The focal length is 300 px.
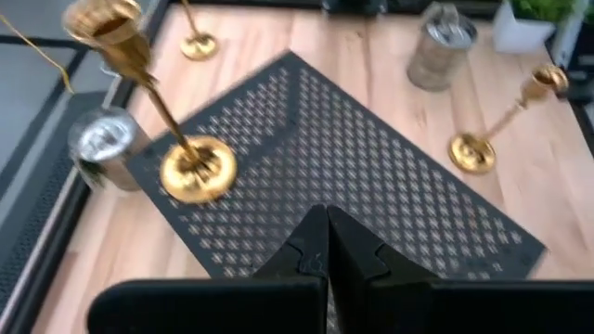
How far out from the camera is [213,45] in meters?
0.538

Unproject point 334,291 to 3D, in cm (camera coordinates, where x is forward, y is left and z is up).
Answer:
(8.8, -1.0, -3.6)

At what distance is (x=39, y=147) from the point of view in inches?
57.41

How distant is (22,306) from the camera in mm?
336

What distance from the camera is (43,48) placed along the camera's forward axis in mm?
1780

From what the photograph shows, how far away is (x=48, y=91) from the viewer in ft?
5.339

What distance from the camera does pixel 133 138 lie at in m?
0.353

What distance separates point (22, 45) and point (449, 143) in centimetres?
242.4

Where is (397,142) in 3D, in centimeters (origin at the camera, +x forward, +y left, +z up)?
(29.4, -9.6, 2.7)

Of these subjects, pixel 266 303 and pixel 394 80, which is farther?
pixel 394 80

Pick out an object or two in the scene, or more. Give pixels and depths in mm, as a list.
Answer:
- gold candle stick holder (196, 172): 264 mm

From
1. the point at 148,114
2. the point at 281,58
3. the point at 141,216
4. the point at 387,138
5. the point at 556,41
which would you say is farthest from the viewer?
the point at 556,41

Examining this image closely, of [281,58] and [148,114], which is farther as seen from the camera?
[148,114]

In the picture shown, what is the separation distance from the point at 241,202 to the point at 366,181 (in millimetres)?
114

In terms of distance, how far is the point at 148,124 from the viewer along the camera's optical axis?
46.8 centimetres

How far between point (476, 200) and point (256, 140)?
210mm

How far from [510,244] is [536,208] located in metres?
0.221

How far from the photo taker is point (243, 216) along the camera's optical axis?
0.259 metres
